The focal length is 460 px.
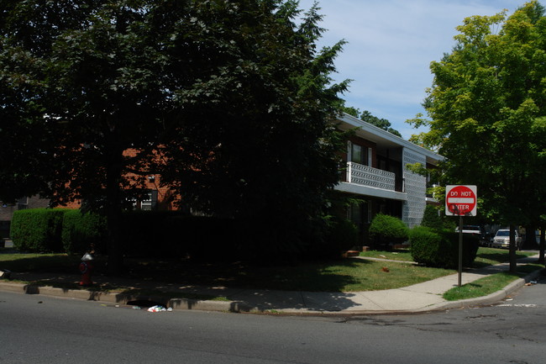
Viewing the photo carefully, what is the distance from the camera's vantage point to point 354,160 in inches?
953

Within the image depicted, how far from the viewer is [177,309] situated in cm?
920

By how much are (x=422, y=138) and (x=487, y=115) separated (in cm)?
316

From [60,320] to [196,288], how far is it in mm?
3679

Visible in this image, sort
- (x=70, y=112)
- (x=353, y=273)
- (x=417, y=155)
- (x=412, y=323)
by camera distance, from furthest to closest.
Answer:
(x=417, y=155) > (x=353, y=273) > (x=70, y=112) > (x=412, y=323)

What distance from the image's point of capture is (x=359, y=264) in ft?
53.5

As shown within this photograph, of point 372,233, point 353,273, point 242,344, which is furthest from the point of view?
point 372,233

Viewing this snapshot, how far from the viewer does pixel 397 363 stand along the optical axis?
18.1 feet

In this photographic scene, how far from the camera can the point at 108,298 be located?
9812 millimetres

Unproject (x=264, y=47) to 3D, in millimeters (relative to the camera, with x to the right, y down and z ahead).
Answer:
(-186, -2837, 9641)

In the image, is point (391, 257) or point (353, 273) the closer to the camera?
point (353, 273)

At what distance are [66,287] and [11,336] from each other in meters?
4.41

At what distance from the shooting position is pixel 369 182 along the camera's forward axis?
23.7m

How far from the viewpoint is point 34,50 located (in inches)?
453

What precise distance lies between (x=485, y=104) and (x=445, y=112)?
48.1 inches

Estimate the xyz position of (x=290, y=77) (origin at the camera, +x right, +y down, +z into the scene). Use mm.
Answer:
(402, -2429, 10648)

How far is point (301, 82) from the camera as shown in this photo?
1502 cm

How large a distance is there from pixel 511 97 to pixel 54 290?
46.7 feet

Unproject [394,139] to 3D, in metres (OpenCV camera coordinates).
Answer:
(6.92, -2.44, 26.03)

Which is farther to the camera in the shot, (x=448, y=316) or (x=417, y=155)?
(x=417, y=155)

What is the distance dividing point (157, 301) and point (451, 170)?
36.8 ft

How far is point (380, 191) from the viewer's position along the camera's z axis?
24484mm

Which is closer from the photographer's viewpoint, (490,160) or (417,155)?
(490,160)
